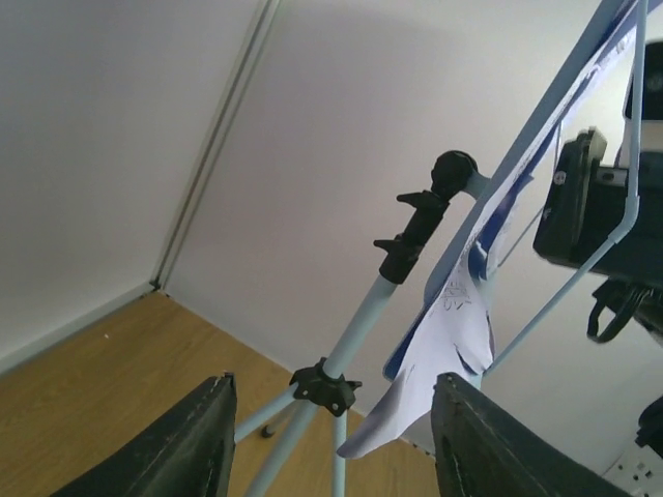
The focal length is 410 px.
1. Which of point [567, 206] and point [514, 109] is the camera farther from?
That would be point [514, 109].
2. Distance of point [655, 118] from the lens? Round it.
Point [655, 118] sits about 22 cm away.
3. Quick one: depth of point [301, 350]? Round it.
It's about 87 cm away.
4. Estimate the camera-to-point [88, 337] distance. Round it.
65 cm, roughly.
